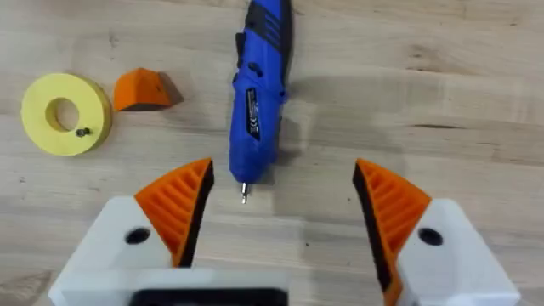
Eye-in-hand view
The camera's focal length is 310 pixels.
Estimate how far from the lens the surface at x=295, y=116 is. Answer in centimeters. 34.9 cm from the camera.
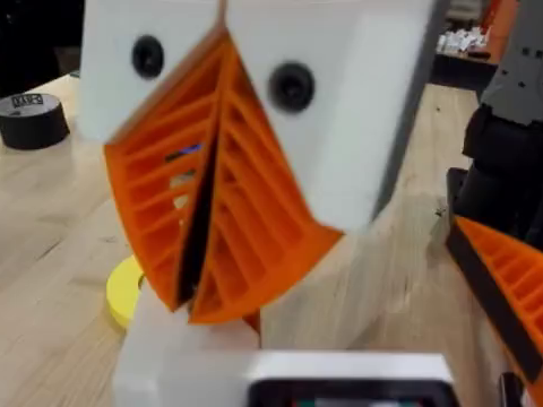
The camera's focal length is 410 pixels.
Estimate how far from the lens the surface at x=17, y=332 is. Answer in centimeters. 31.8 cm from the camera.
